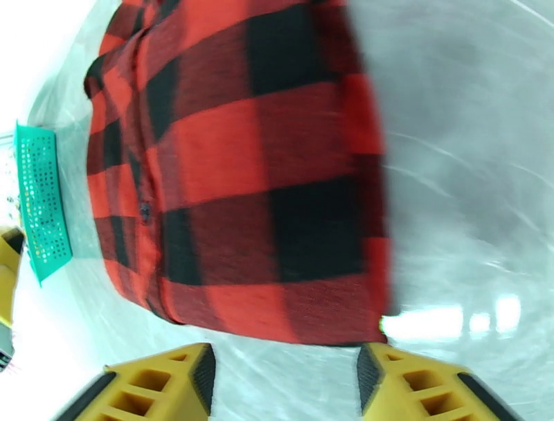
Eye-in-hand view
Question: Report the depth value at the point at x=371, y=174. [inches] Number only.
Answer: 5.0

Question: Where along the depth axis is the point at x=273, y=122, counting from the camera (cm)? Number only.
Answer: 11.4

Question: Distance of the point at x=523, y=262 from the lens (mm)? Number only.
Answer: 97

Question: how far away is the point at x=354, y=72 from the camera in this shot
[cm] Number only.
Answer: 11.9

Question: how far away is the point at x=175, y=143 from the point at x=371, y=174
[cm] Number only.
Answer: 9.6

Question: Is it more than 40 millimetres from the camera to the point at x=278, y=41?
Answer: yes

